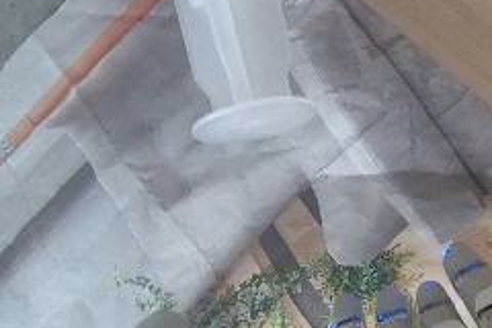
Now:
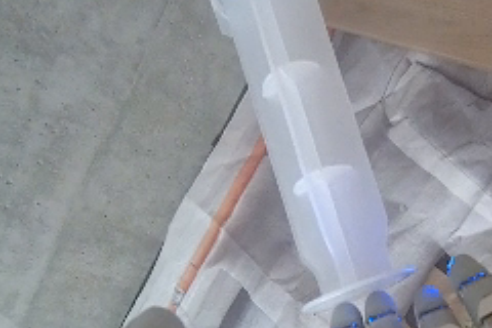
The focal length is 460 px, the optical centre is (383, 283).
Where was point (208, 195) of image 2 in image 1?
[61, 44]
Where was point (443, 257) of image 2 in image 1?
[308, 190]
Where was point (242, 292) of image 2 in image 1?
[87, 166]
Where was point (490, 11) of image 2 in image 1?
out of view
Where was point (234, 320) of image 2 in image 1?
[73, 195]
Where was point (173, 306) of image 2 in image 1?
out of view
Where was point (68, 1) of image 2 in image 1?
out of view
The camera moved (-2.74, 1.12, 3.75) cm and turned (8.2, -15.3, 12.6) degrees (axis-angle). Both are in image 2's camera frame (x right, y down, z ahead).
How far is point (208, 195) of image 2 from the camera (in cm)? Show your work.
Match in image 1: (61, 44)
Lens distortion: small, but non-square pixels can throw off triangulation
Estimated depth ≈ 88.9 cm
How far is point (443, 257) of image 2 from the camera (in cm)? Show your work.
Match in image 1: (308, 190)
Lens distortion: small, but non-square pixels can throw off triangulation
Estimated depth ≈ 60.4 cm
